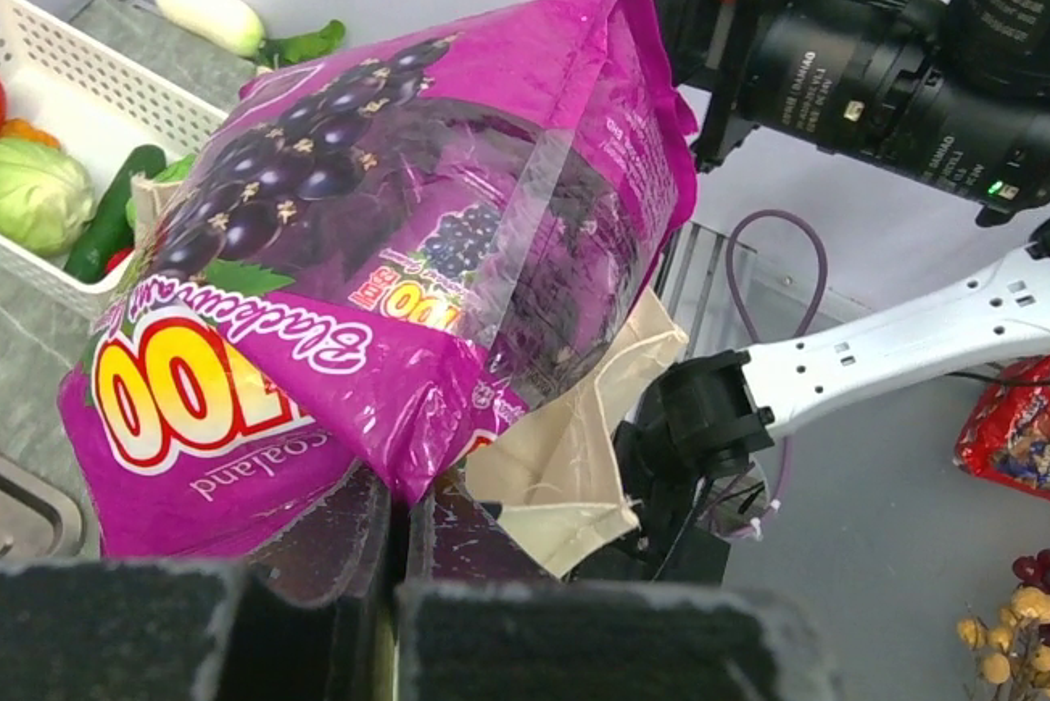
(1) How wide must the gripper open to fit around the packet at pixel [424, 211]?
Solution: 14.6 centimetres.
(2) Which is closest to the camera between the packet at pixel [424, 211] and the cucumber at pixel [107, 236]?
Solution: The packet.
